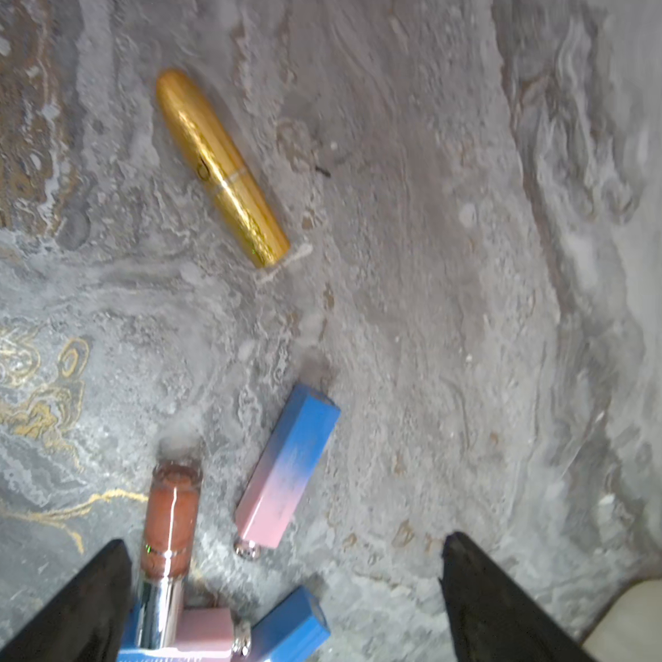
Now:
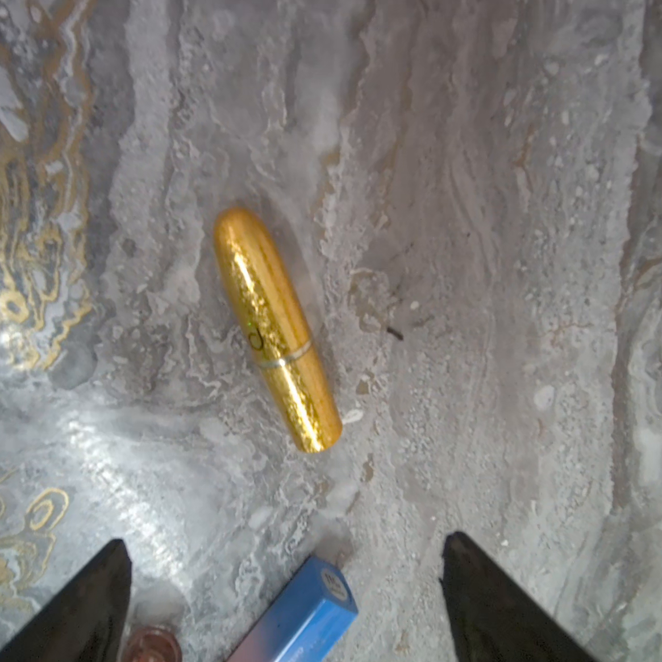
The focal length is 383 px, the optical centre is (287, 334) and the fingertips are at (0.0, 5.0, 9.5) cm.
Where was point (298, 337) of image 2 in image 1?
[234, 162]
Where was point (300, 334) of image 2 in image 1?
[236, 160]
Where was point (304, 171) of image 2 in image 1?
[219, 46]
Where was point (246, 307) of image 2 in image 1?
[189, 141]
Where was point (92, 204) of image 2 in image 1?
[65, 96]
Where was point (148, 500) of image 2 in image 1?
[151, 342]
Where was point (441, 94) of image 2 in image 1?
out of view
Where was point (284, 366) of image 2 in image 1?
[227, 188]
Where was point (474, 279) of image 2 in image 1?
[379, 117]
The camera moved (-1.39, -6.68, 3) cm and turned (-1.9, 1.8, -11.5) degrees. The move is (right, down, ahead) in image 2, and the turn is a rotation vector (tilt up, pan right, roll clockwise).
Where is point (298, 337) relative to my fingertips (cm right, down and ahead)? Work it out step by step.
Same point in image 1: (234, 162)
Lens distortion: small
Without the rotation = (234, 162) rotated by (1.9, -1.8, 11.5) degrees = (258, 137)
Shift in y = 137 - 337 = -200 px
Pixels from centre = 137 - 334 = -197 px
Depth = (focal length * move down - pixels from centre * move ahead) / shift = (383 * (-6.68) - (-197) * 3) / (-200) = (-2558.44 - (-591)) / (-200) = -1967.44 / (-200) = 9.8 cm
Right of the camera = (x - centre x) * depth / focal length = (298 - 287) * 9.8 / 383 = 0.3 cm
Down from the camera = (y - centre y) * depth / focal length = (337 - 334) * 9.8 / 383 = 0.1 cm
From the fingertips = (right, down, depth) - fingertips = (0.3, 0.1, 9.8) - (0.0, 5.0, 9.5) = (0.3, -4.9, 0.3) cm
Would closing now pinch that exact spot? no
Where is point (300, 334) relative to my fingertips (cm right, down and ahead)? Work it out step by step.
Same point in image 1: (236, 160)
Lens distortion: small
Without the rotation = (236, 160) rotated by (1.9, -1.8, 11.5) degrees = (261, 136)
Shift in y = 136 - 334 = -198 px
Pixels from centre = 136 - 334 = -198 px
Depth = (focal length * move down - pixels from centre * move ahead) / shift = (383 * (-6.68) - (-198) * 3) / (-198) = (-2558.44 - (-594)) / (-198) = -1964.44 / (-198) = 9.9 cm
Right of the camera = (x - centre x) * depth / focal length = (300 - 287) * 9.9 / 383 = 0.3 cm
Down from the camera = (y - centre y) * depth / focal length = (334 - 334) * 9.9 / 383 = 0.0 cm
From the fingertips = (right, down, depth) - fingertips = (0.3, 0.0, 9.9) - (0.0, 5.0, 9.5) = (0.3, -5.0, 0.4) cm
Would closing now pinch that exact spot? no
